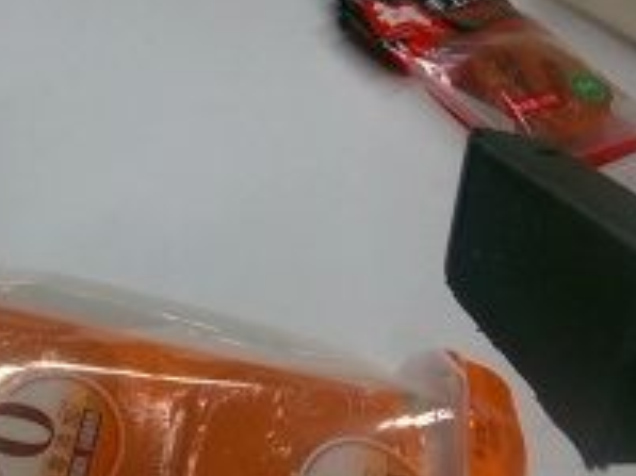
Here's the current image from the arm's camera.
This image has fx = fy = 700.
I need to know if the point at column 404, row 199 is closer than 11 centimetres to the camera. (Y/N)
N
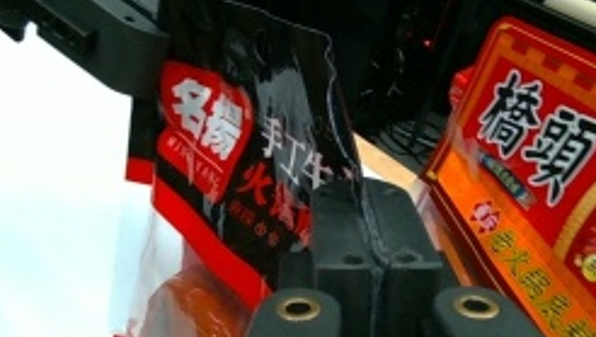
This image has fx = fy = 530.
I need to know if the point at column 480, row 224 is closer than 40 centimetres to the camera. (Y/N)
Y
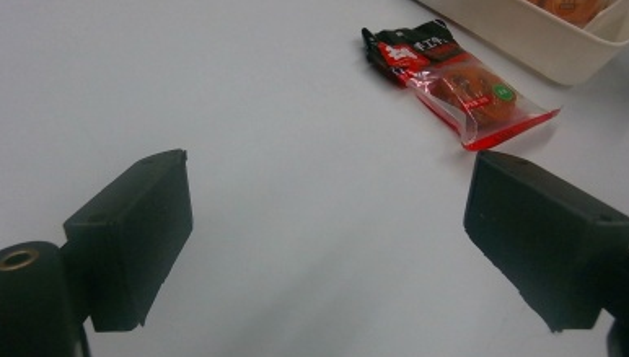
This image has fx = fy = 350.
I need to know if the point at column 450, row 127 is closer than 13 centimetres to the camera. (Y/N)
N
